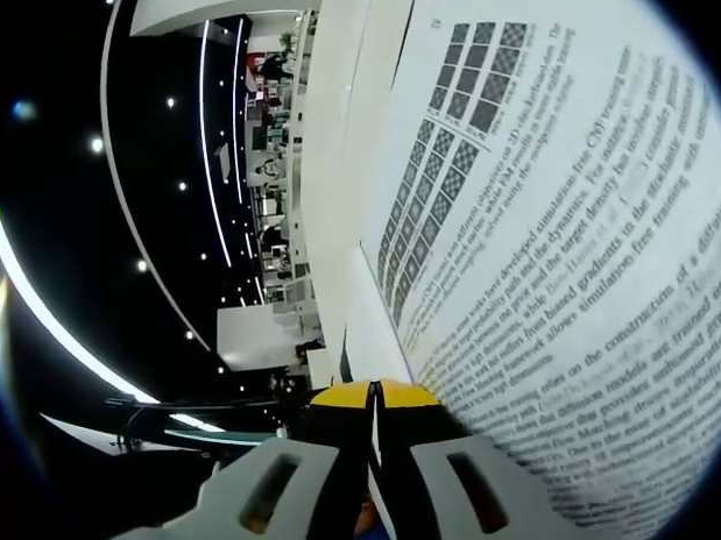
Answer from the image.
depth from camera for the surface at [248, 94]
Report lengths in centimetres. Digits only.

350.1

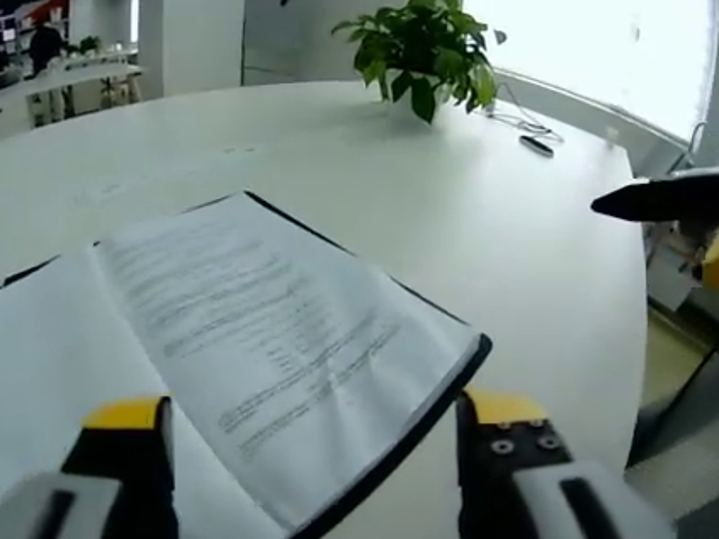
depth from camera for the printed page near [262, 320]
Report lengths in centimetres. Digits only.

23.8

